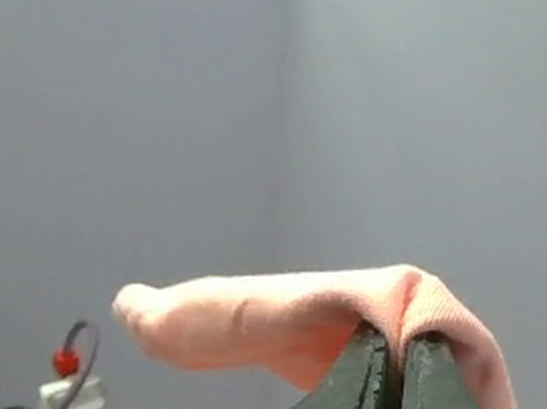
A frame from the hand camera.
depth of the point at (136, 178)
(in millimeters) I'd say 976 mm.
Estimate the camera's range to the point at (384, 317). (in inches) It's roughly 5.4 in from the lens.
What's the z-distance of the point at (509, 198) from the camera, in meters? Approximately 0.727 m.
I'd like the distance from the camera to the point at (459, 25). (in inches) It's roughly 30.4 in from the lens.
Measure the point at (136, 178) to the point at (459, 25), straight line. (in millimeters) They're about 421 mm apart.
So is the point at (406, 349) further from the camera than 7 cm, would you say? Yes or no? Yes
